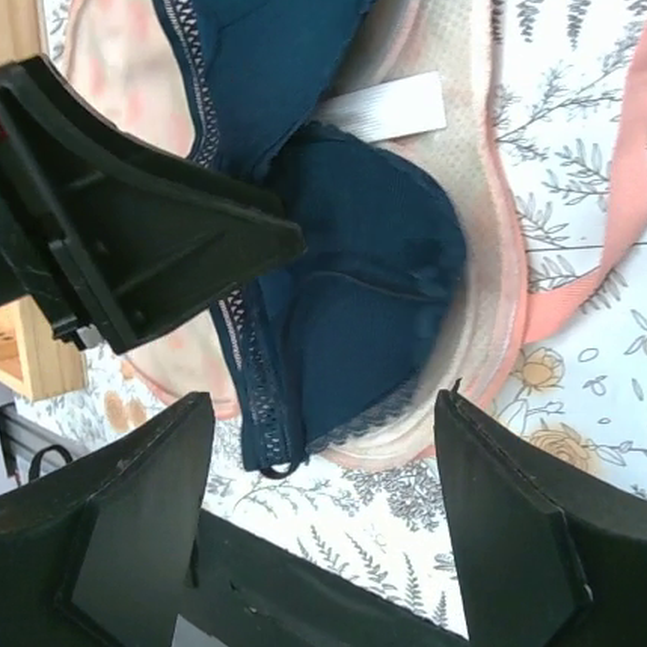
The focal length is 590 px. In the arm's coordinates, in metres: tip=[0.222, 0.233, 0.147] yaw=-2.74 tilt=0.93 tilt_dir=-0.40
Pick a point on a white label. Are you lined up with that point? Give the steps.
White label: at (406, 106)
Where the gripper would land if it went straight down: (522, 328)
Error right in the picture ≈ -0.060 m
Error up in the picture ≈ 0.085 m
Picture right, in the arm's axes = (cos(yaw), sin(yaw)) = (cos(-2.74), sin(-2.74)) = (-0.920, -0.391)
Picture up, in the arm's axes = (-sin(yaw), cos(yaw)) = (0.391, -0.920)
Move = error right × picture right + error up × picture up = -0.060 × (-0.920, -0.391) + 0.085 × (0.391, -0.920) = (0.088, -0.055) m
Goal = tip + move = (0.222, 0.233) + (0.088, -0.055) = (0.310, 0.178) m
Distance to move = √(0.088² + (-0.055)²) = 0.104 m
Lined up (within 0.02 m)? 0.104 ≥ 0.02, so no
